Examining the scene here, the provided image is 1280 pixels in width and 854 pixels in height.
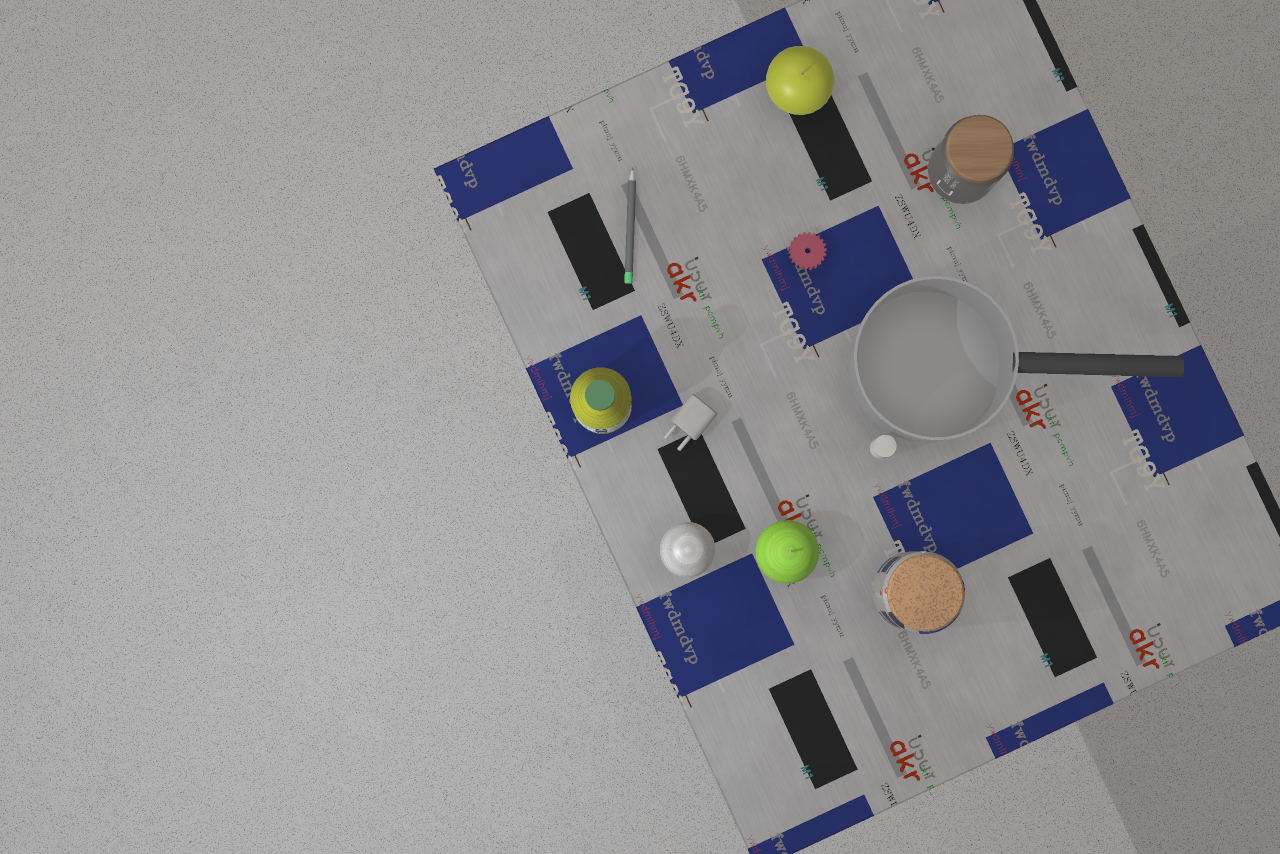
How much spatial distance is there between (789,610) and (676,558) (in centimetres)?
14.4

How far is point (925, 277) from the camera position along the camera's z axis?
234.8 centimetres

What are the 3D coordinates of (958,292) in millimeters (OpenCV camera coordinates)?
(337, -142, 2403)

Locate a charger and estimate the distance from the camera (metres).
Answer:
(692, 419), 2.412 metres

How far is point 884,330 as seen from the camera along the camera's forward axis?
243.6cm

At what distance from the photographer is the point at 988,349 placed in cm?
243.5

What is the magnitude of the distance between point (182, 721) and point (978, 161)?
1.416 metres

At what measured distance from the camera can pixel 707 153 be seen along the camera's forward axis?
8.042 feet

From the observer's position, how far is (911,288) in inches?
94.45

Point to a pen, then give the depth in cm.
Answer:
(630, 228), 243.8 cm

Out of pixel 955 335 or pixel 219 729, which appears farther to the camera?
pixel 219 729

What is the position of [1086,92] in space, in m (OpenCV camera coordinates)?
(0.617, -0.462, 3.140)

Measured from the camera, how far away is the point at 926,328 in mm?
2436

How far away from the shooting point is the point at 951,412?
243.1 centimetres

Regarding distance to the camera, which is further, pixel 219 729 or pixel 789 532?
pixel 219 729

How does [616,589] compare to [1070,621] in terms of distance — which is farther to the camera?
[616,589]

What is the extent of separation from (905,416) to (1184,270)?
86.1cm

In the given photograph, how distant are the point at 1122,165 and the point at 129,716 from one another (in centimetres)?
155.7

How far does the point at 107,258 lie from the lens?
3.132 m
